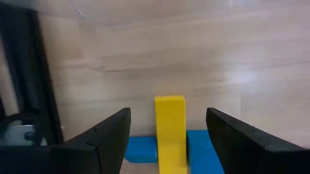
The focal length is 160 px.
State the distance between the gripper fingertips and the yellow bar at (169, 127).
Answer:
Estimated at 0.023 m.
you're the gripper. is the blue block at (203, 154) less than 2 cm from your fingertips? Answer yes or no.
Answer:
no
